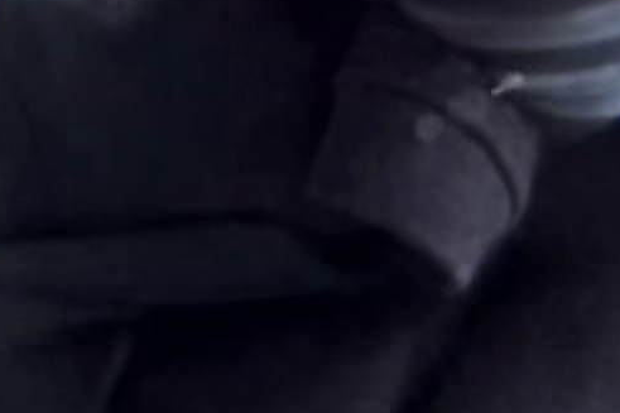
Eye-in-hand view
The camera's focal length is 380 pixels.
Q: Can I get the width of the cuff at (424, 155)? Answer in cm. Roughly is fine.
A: My estimate is 4 cm.
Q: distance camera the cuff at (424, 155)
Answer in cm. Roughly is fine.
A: Somewhere near 7 cm.
